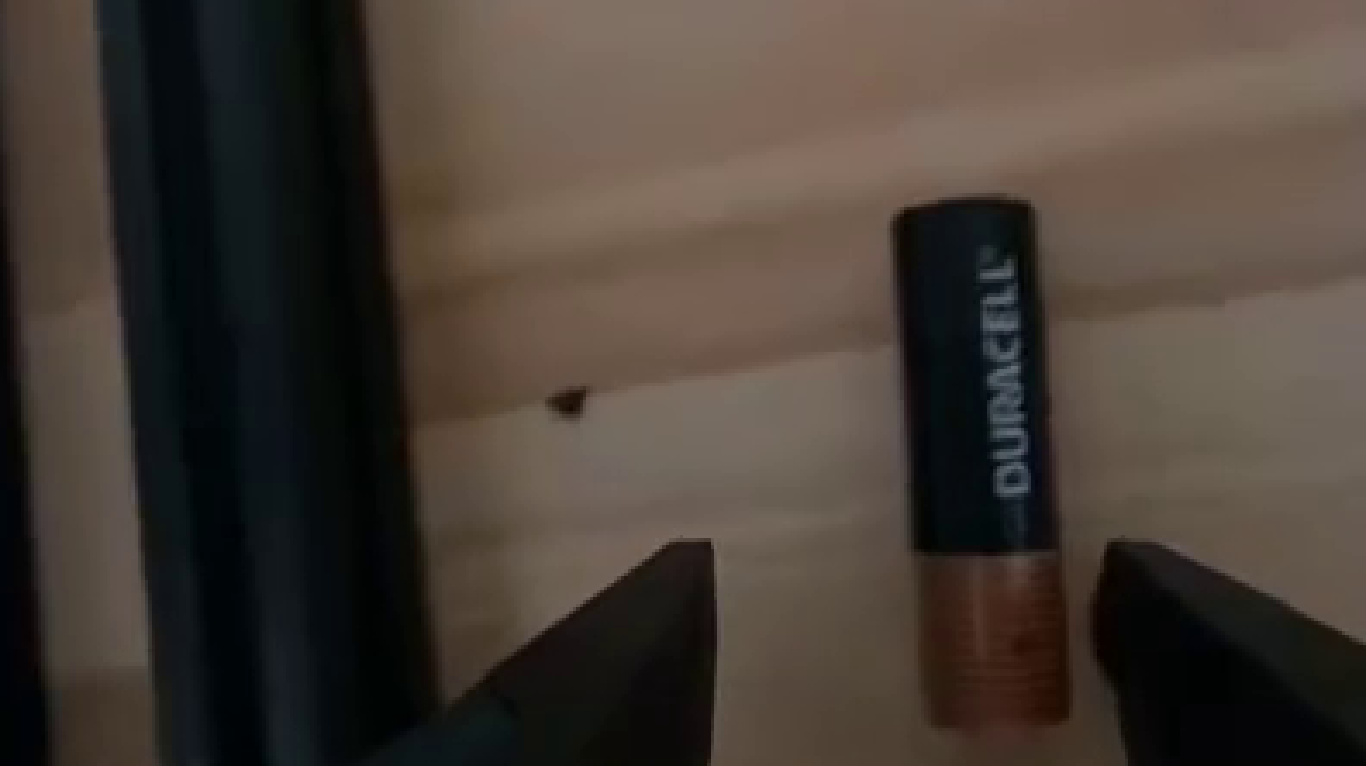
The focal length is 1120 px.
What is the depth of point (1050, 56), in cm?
11.7
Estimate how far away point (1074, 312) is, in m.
0.12
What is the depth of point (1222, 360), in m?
0.11
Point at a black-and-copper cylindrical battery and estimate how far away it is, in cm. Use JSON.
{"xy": [967, 243], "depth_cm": 10.7}
